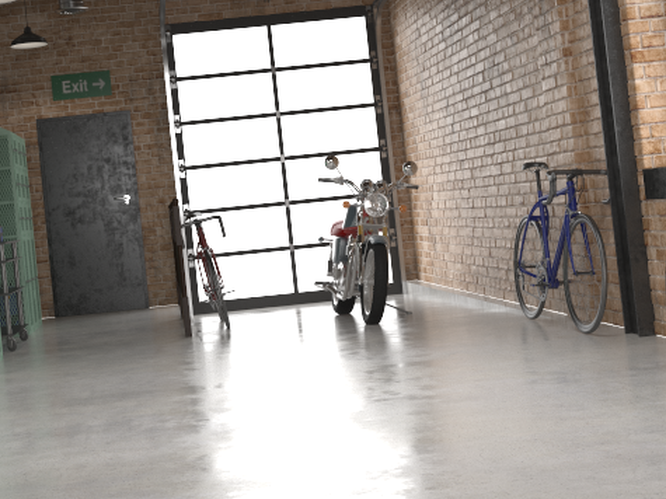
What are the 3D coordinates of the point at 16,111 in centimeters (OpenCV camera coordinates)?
(-333, -145, 1277)

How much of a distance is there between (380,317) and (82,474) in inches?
194

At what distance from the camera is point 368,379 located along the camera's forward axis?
639 cm

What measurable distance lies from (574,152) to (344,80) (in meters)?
5.65

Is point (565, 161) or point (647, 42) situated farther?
point (565, 161)

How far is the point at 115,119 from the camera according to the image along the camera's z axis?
12870 mm

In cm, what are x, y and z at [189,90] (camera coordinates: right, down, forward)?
(-151, -169, 1303)

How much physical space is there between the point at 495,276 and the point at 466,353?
10.8ft

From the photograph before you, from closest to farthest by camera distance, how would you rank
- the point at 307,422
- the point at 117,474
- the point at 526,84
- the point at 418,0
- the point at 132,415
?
1. the point at 117,474
2. the point at 307,422
3. the point at 132,415
4. the point at 526,84
5. the point at 418,0

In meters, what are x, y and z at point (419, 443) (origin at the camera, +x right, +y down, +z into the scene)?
(0.31, 0.70, 4.63)

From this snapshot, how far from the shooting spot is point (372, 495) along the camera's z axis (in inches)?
153

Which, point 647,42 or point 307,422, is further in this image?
point 647,42

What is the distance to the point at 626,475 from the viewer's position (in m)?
3.90

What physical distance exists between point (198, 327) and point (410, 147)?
3.29 meters

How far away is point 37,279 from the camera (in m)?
12.0

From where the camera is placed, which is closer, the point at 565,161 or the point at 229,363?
the point at 229,363

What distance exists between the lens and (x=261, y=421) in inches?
212

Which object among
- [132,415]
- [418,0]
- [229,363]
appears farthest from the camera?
[418,0]

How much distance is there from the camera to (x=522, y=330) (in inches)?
313

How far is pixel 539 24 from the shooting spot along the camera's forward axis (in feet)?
27.2

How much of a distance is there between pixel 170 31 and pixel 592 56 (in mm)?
6435

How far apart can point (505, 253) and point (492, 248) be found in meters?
0.38

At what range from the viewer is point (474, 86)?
10.2 meters
